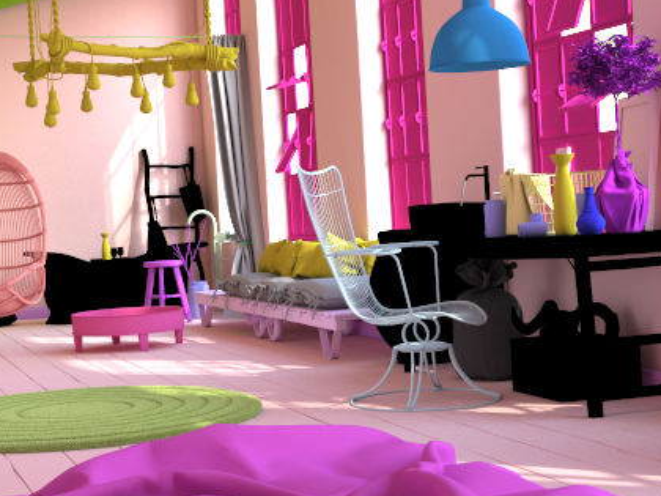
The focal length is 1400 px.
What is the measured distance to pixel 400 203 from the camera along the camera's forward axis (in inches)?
419

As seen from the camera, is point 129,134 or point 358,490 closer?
point 358,490

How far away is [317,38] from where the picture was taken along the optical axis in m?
11.5

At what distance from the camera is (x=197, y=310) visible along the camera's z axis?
13417 mm

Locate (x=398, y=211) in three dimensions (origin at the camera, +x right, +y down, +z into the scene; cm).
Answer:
(52, -28, 1068)

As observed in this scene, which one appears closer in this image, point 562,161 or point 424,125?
point 562,161

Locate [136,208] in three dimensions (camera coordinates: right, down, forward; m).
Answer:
(-2.10, -0.43, 15.00)

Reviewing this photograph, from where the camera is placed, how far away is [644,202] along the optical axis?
6.64 meters

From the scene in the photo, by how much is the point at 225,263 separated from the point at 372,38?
15.0ft

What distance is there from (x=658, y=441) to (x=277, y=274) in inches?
237

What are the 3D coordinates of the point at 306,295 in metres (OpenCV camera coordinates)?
(-0.17, 0.33, 9.79)

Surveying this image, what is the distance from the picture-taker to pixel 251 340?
1089 cm

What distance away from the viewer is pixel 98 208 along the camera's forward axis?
48.7 feet

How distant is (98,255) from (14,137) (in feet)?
5.04

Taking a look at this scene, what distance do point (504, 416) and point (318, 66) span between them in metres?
5.58

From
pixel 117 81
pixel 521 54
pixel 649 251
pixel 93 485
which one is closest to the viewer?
pixel 93 485

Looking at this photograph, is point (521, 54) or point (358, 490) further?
point (521, 54)

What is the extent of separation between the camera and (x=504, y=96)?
851 cm

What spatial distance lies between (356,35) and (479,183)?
2.33 meters

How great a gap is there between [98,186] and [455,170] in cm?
659

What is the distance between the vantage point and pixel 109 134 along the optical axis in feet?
48.9

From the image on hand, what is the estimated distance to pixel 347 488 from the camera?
2974mm

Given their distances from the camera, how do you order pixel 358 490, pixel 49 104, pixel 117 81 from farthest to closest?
pixel 117 81 > pixel 49 104 > pixel 358 490
